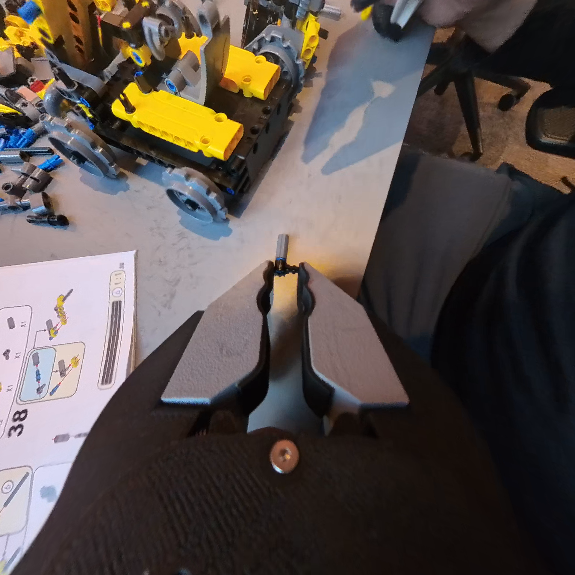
Camera distance of the short grey pin near column 282, row 246?

15.2 centimeters or so.

Compute the depth of the open instruction booklet near column 62, row 358 in camera coordinates.

Approximately 13.7 centimeters.

what is the distance from camera to the surface at column 429, row 169 minus the distance to the grey bench near column 193, row 249

Something like 12.7 centimeters.

Could you tell me how far apart the yellow-and-black brick vehicle near column 174, row 118 and the surface at column 386, row 167 really are?

roughly 14.0 centimeters

Say which is nearer to the lens: the surface at column 481, row 33 or the surface at column 65, row 366.

The surface at column 65, row 366 sits closer.

What is the Euclidean distance between the open instruction booklet near column 62, row 358 and the grey bench near column 193, row 249?

approx 9.5 centimeters

Estimate how far from the lens the surface at column 172, row 521 is.

Depth: 4.1 centimeters.

Which of these is closer to the viewer: the surface at column 71, row 113 or the yellow-and-black brick vehicle near column 174, row 118?

The yellow-and-black brick vehicle near column 174, row 118 is closer to the camera.

